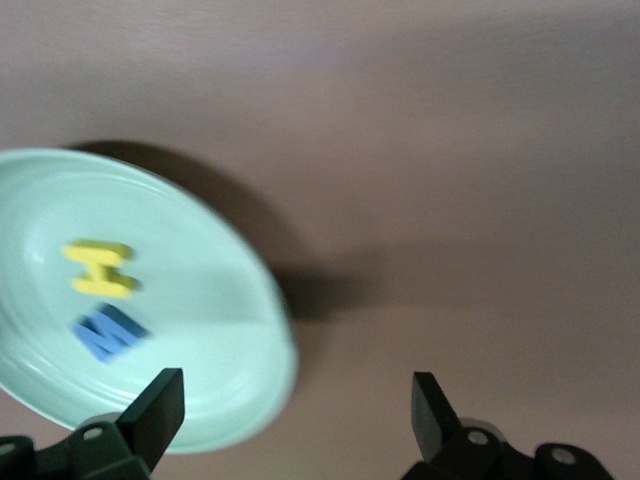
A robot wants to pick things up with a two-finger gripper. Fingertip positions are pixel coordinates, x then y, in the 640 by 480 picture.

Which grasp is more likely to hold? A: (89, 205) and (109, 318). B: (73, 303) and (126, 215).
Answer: B

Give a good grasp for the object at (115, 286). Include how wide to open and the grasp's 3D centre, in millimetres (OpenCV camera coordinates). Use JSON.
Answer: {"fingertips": [[57, 262], [149, 272]], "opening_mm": 53, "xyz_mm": [-121, 13, 211]}

